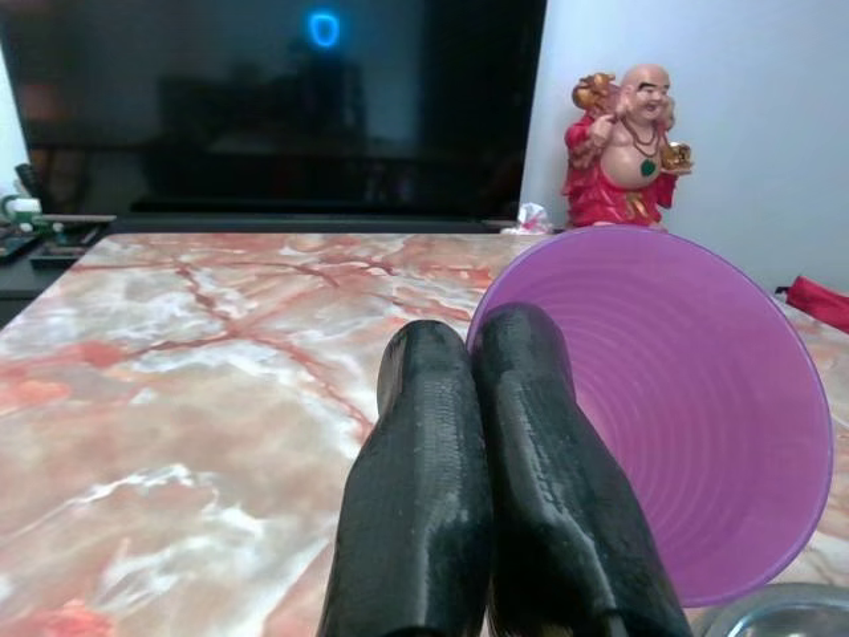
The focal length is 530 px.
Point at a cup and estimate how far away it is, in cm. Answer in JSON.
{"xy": [677, 397], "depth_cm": 13.8}
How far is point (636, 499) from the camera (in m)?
0.063
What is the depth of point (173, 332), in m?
0.495
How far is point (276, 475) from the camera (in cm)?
33.1
